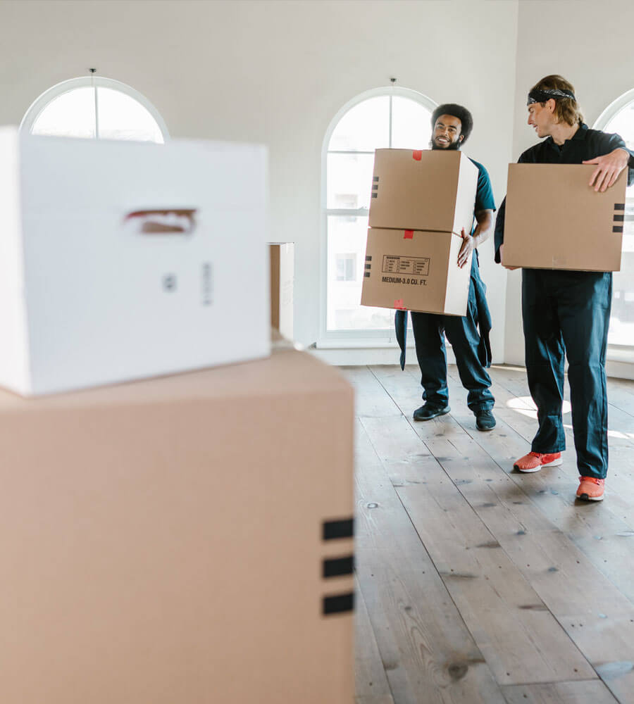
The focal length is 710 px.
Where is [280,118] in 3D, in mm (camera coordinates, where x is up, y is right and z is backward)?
(1563, -247, -4766)

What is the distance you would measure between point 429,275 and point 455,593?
5.00 ft

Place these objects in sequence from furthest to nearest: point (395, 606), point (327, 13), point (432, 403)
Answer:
point (327, 13), point (432, 403), point (395, 606)

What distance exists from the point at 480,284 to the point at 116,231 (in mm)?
2870

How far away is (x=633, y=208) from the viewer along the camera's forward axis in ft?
15.1

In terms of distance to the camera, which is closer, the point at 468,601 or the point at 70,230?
the point at 70,230

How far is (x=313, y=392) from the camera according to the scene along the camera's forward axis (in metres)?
0.78

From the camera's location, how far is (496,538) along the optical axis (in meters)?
2.29

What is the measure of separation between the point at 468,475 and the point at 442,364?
947 millimetres

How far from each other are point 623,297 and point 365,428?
221 cm

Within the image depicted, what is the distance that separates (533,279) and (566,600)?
1.23 metres

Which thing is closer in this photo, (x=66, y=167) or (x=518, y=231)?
(x=66, y=167)

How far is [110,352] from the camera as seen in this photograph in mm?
792

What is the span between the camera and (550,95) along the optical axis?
99.4 inches

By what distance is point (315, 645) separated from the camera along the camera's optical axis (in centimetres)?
83

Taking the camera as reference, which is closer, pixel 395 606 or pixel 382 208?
pixel 395 606

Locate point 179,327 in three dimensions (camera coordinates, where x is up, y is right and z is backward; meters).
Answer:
(0.03, -0.16, -0.83)

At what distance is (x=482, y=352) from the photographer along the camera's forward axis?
3574 mm

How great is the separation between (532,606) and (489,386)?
2.13 m

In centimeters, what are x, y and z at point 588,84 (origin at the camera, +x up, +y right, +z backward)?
(170, 172, -452)

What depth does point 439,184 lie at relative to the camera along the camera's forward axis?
2965 mm

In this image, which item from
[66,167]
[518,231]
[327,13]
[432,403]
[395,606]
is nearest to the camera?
[66,167]

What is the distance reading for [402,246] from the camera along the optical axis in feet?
10.2
